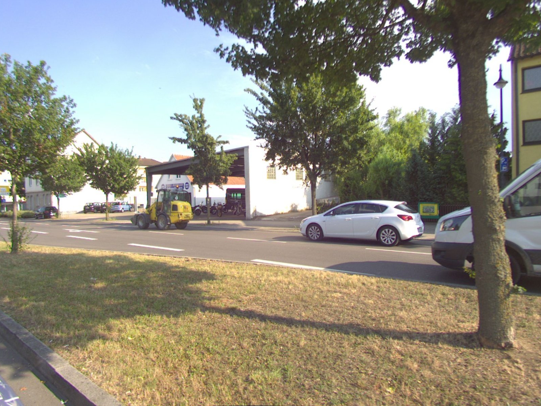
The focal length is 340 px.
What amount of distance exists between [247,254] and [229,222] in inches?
612

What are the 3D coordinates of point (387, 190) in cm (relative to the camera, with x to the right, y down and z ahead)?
(813, -82, 2405)

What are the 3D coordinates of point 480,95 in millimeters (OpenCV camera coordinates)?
(1805, -898, 3009)

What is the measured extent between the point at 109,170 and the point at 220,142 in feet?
41.5

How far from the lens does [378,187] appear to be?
2450cm

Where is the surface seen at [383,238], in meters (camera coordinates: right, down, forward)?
(3.60, 1.10, 10.94)

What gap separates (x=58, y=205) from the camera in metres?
46.7

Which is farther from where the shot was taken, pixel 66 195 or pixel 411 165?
pixel 66 195

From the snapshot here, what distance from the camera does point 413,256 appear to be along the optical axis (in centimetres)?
894

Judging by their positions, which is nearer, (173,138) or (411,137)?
(173,138)

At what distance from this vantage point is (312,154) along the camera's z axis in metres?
16.3

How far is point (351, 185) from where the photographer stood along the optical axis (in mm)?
23466

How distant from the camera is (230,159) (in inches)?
841

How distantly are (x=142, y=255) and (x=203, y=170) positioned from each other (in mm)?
13045

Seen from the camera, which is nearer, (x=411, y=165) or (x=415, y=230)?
(x=415, y=230)

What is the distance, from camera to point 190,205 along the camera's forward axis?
59.4ft

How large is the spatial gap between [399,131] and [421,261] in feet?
72.6

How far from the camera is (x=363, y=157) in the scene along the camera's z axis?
15832mm

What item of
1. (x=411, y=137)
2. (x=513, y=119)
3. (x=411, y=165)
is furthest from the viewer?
(x=411, y=137)

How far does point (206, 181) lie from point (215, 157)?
2007 mm

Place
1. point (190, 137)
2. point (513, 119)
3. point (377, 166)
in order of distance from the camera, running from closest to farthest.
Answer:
point (513, 119)
point (190, 137)
point (377, 166)

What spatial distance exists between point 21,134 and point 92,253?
13.5 feet

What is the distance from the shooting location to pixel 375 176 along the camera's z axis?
77.9 ft
